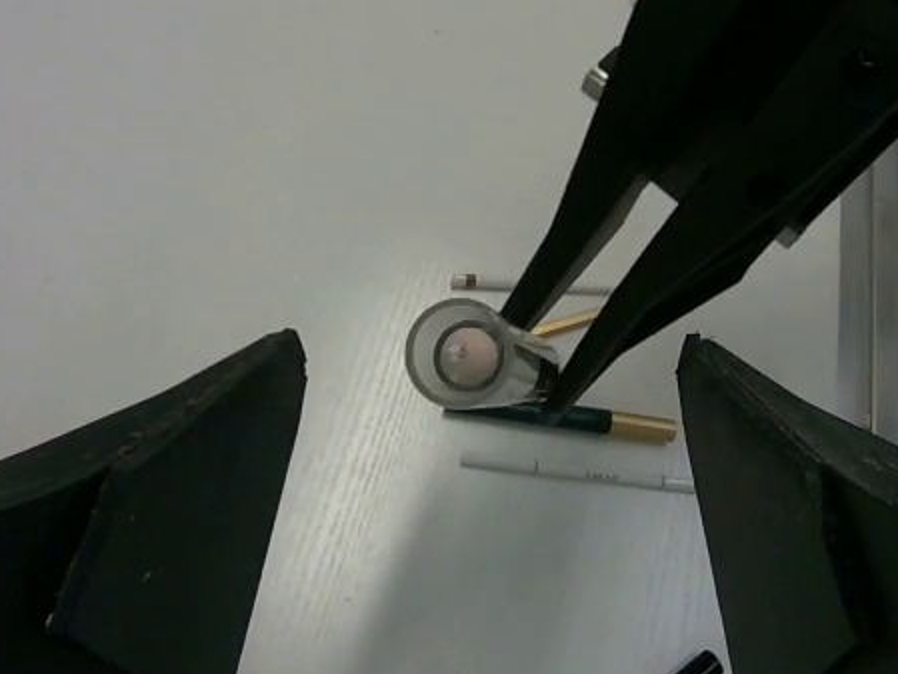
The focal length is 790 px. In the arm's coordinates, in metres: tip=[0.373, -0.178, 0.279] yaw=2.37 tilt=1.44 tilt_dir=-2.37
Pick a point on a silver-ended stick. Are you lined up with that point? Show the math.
Silver-ended stick: pixel (481, 463)
Going straight down, the gripper lands at: (401, 595)
Offset right in the image ≈ 0.037 m
Offset up in the image ≈ 0.067 m
Image right, in the arm's axes = (cos(yaw), sin(yaw)) = (cos(2.37), sin(2.37)) = (-0.717, 0.697)
Image up, in the arm's axes = (-sin(yaw), cos(yaw)) = (-0.697, -0.717)
Move = offset right × image right + offset up × image up = 0.037 × (-0.717, 0.697) + 0.067 × (-0.697, -0.717) = (-0.073, -0.022) m
New position = tip + move = (0.373, -0.178) + (-0.073, -0.022) = (0.300, -0.200) m
Length of the move = √((-0.073)² + (-0.022)²) = 0.076 m
Lined up (within 0.02 m)? 0.076 ≥ 0.02, so no
